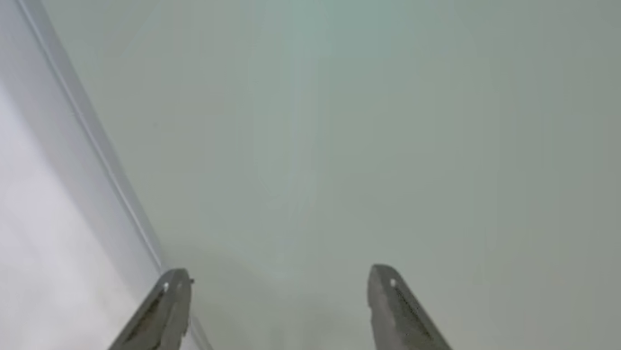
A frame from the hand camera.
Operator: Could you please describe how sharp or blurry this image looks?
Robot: The image looks soft and somewhat blurry, with little fine detail.
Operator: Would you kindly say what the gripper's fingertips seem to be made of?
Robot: Dark plastic or rubber, it seems
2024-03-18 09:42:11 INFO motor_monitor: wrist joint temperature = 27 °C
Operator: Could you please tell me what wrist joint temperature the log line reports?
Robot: The log line reports a wrist joint temperature of 27 °C.
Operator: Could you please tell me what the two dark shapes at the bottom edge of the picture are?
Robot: The gripper's fingers
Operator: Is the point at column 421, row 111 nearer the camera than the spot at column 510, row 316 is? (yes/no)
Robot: Yes.
